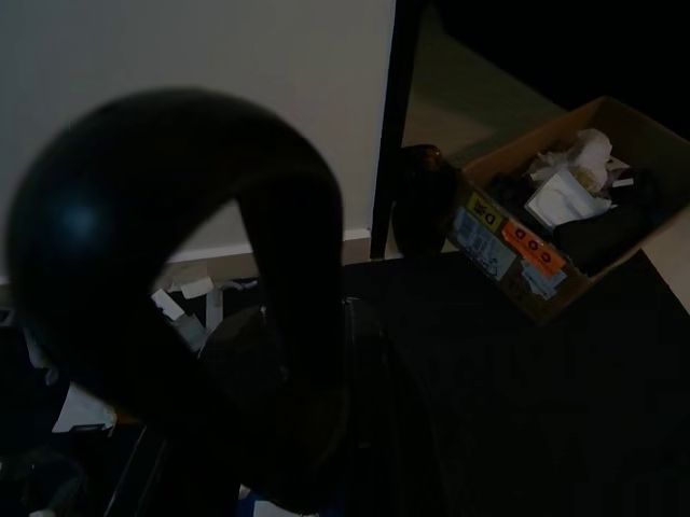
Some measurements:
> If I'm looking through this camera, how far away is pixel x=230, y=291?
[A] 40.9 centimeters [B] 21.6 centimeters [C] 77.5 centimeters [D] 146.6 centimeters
C
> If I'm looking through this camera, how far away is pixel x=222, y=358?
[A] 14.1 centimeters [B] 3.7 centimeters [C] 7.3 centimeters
C
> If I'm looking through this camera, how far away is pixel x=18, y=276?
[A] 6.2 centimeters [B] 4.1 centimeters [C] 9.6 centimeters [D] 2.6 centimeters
B
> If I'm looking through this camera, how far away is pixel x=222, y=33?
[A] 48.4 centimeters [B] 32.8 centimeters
A
